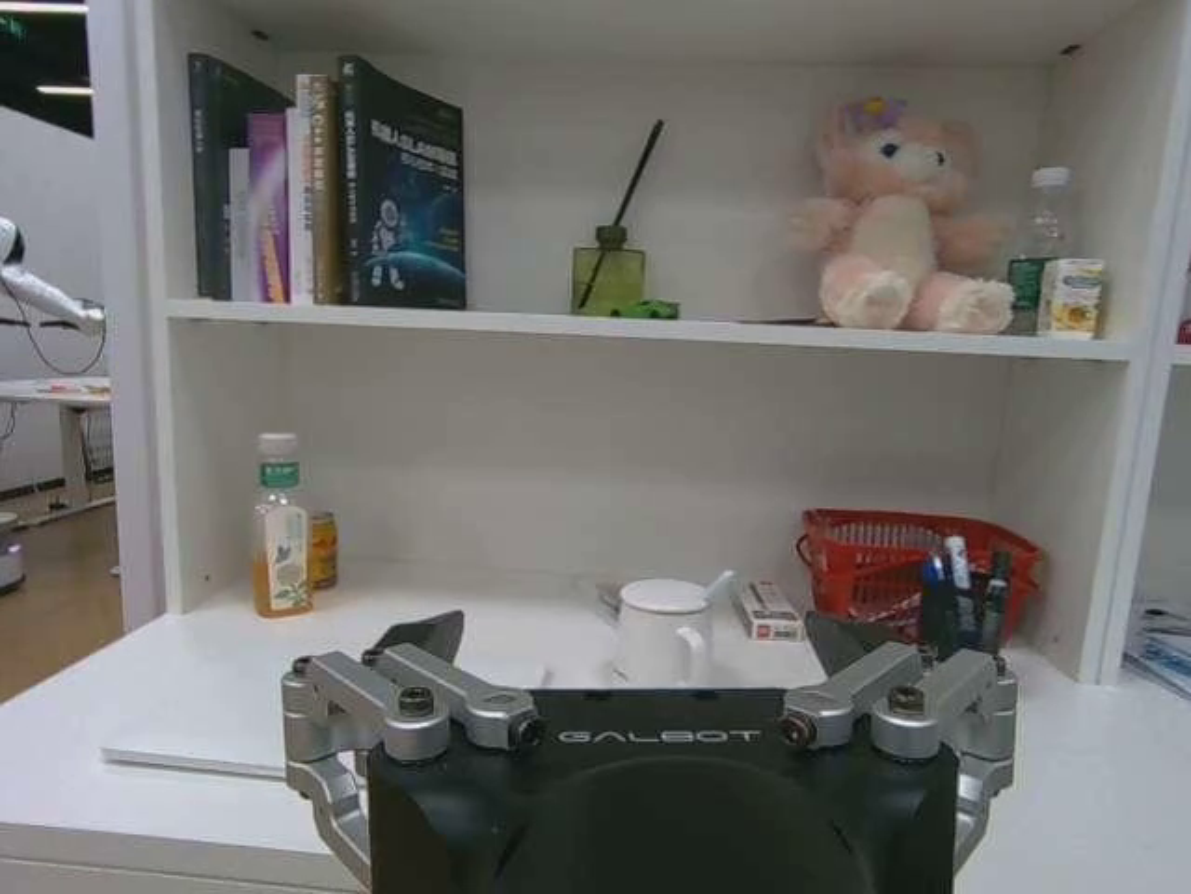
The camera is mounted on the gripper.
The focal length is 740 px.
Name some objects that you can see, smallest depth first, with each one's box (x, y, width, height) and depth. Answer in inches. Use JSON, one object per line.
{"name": "white mug", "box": [614, 579, 99, 108], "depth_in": 25.0}
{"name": "black marker pen", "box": [919, 555, 28, 97], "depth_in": 27.5}
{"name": "black marker pen", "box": [981, 551, 31, 105], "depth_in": 27.8}
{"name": "black marker pen", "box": [943, 535, 36, 113], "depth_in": 29.1}
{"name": "book", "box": [287, 74, 27, 231], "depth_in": 29.5}
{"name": "book", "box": [309, 74, 33, 230], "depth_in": 29.6}
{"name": "clear water bottle", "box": [1007, 168, 65, 167], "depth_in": 30.1}
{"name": "book", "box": [188, 54, 102, 246], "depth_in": 30.9}
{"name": "book", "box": [248, 112, 40, 192], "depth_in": 31.3}
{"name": "pink teddy bear", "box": [795, 101, 217, 232], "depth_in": 31.3}
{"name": "red plastic basket", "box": [796, 508, 246, 133], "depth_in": 31.5}
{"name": "green toy car", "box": [609, 300, 70, 20], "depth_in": 31.6}
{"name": "book", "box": [229, 149, 30, 153], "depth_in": 32.2}
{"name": "book", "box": [339, 56, 126, 253], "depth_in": 32.5}
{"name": "orange can", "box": [309, 510, 30, 80], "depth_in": 34.9}
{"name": "green reed diffuser", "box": [571, 119, 106, 199], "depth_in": 35.7}

